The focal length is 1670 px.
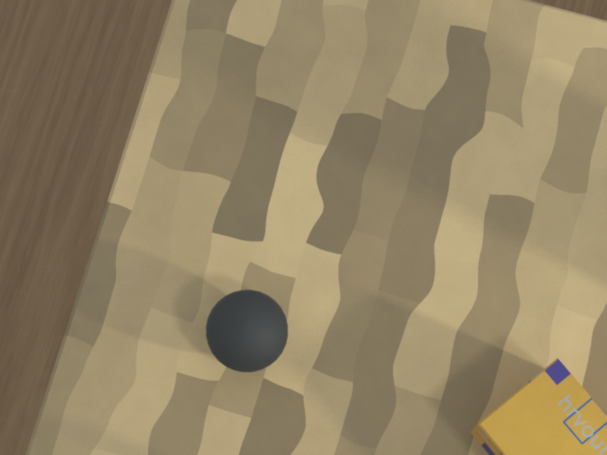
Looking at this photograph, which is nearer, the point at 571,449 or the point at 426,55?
the point at 571,449

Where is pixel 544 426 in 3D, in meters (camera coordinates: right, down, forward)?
(0.112, 0.093, 0.775)

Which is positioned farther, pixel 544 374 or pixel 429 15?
pixel 429 15

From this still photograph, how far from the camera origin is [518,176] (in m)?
0.842

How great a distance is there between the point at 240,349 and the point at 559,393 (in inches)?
5.94

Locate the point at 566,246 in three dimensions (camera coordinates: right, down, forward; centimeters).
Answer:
(13.1, 0.9, 83.3)

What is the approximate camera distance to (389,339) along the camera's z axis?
0.823 metres

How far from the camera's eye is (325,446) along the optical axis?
0.811 m

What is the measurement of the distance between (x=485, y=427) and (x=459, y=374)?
0.161 ft

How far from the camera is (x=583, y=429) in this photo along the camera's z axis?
2.542ft

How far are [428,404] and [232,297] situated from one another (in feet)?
0.363

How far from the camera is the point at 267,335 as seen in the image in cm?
78.7

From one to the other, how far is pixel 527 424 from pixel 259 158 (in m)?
0.191

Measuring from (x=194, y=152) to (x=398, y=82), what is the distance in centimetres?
11.0

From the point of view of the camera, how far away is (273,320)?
2.593ft

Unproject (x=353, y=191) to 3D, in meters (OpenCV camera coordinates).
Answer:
(0.025, -0.018, 0.840)

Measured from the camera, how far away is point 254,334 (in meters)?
0.785

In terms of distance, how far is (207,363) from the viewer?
0.821m

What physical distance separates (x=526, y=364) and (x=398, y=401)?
0.065m

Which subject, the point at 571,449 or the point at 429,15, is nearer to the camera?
the point at 571,449

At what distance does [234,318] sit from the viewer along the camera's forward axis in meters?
0.786
